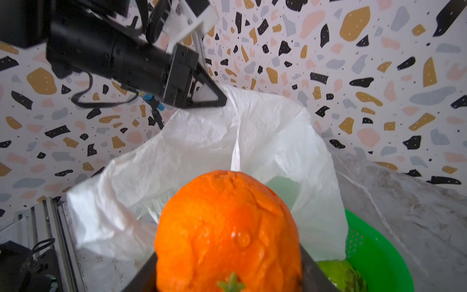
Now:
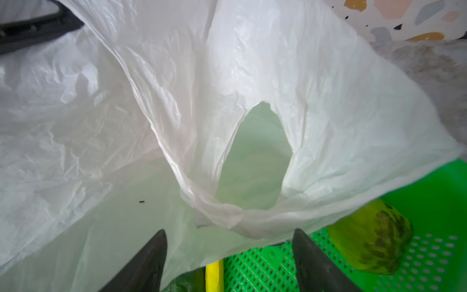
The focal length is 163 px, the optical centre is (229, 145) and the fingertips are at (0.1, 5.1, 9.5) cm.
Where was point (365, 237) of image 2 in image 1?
[338, 284]
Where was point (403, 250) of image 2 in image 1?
out of view
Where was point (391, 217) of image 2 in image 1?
[355, 275]
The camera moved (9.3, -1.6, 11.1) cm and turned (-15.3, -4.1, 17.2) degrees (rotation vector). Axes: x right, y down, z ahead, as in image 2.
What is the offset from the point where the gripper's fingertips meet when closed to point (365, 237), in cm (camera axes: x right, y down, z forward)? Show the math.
In image 1: (338, 284)
Lens distortion: small, but non-square pixels can throw off triangulation
Depth ≈ 16.1 cm
Right of the camera ≈ 13.4 cm
Down from the camera ≈ 8.5 cm
Offset = (right, down, depth) - fingertips = (13.4, 8.5, 16.1) - (0.1, 5.1, 9.5) = (13.3, 3.4, 6.6) cm
Is that point where the fingertips would close? no
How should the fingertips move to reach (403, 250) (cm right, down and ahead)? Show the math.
In image 1: out of view, so can't triangulate
Depth ≈ 16.2 cm
Right of the camera ≈ 17.2 cm
Down from the camera ≈ 9.7 cm
Offset = (right, down, depth) - fingertips = (17.2, 9.7, 16.2) - (0.1, 5.1, 9.5) = (17.1, 4.6, 6.7) cm
Is that point where the fingertips would close? no
